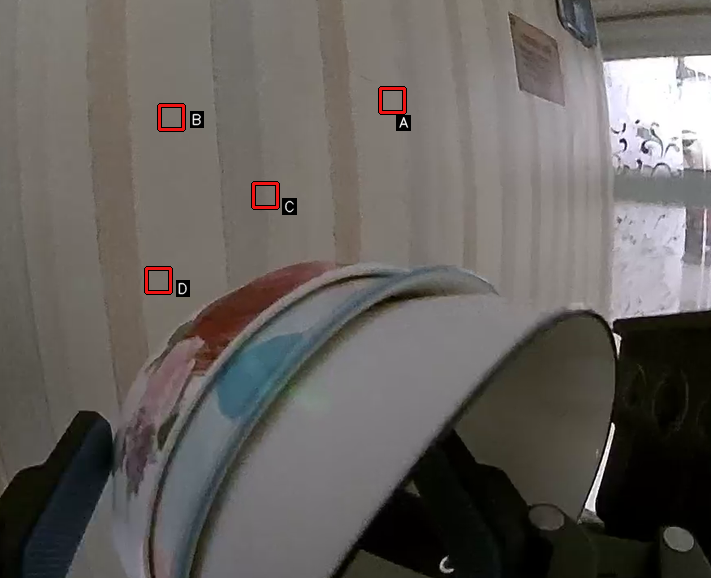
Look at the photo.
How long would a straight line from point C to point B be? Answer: 41 mm
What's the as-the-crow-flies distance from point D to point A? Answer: 121 mm
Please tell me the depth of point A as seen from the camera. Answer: 198 mm
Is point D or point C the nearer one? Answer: point D
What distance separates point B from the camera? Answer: 132 mm
